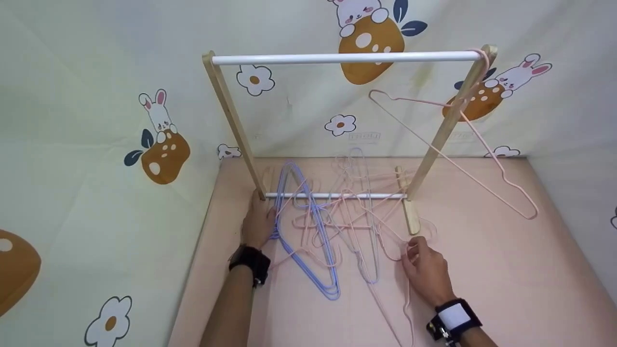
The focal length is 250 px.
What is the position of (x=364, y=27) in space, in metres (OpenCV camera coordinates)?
(0.097, -0.270, 0.474)

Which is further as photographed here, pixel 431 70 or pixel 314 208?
pixel 314 208

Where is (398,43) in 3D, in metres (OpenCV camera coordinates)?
(0.156, -0.232, 0.457)

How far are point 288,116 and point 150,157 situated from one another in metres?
0.34

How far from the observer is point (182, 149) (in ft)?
1.92

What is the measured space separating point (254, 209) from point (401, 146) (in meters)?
0.48

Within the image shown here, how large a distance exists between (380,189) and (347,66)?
388 millimetres

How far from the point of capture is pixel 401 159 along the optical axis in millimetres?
830

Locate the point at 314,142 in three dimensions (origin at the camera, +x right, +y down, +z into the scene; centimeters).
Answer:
(0.7, -8.8, 76.5)

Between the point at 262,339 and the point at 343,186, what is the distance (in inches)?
17.45

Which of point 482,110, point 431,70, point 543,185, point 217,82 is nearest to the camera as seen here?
point 217,82

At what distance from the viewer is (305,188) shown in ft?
2.39

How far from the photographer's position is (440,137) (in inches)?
20.44

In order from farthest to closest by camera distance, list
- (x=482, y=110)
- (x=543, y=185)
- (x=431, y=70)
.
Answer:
(x=543, y=185) → (x=482, y=110) → (x=431, y=70)

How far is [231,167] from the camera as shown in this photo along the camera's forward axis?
33.30 inches

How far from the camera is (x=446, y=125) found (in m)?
0.49

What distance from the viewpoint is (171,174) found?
0.57 metres

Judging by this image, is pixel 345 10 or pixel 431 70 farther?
pixel 431 70

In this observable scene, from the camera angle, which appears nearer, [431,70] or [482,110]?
[431,70]

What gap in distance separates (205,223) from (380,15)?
664 mm

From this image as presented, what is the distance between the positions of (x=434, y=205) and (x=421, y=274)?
0.801 feet

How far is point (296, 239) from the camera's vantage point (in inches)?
26.97

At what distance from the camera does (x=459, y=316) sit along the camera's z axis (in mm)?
463
